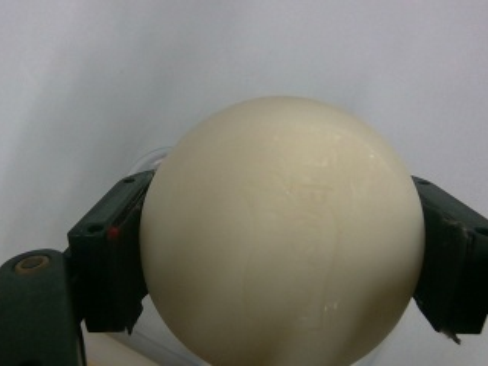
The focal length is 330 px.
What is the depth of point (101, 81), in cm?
15.8
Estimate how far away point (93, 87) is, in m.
0.158
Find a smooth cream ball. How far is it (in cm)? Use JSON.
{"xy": [282, 240], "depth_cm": 6.9}
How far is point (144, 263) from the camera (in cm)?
7.9
